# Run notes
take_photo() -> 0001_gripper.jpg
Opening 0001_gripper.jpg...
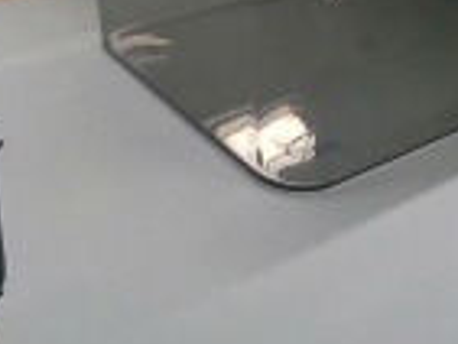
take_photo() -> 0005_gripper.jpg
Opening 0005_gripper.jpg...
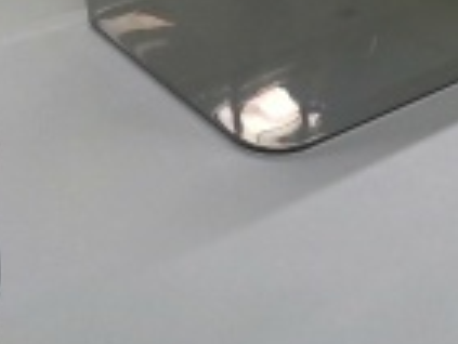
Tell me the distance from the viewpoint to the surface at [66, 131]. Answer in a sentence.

Seen from the camera, the surface at [66, 131] lies at a depth of 11.0 inches.

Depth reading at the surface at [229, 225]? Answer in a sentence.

The z-distance from the camera to the surface at [229, 225] is 9.1 inches.

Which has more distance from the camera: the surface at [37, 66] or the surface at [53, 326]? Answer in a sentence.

Given the surface at [53, 326] and the surface at [37, 66], the farther one from the lens is the surface at [37, 66].

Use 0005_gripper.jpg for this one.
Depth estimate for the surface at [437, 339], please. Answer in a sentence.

From where the picture was taken, the surface at [437, 339] is about 7.5 inches away.

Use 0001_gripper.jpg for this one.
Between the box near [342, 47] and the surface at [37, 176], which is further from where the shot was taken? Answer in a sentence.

Checking the surface at [37, 176] against the box near [342, 47], the farther from the camera turns out to be the surface at [37, 176].

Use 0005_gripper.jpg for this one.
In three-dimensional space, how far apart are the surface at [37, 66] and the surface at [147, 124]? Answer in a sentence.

The surface at [37, 66] and the surface at [147, 124] sit about 3.0 inches from each other.

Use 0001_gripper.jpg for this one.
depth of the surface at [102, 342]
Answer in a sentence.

The range from the camera to the surface at [102, 342] is 7.8 inches.

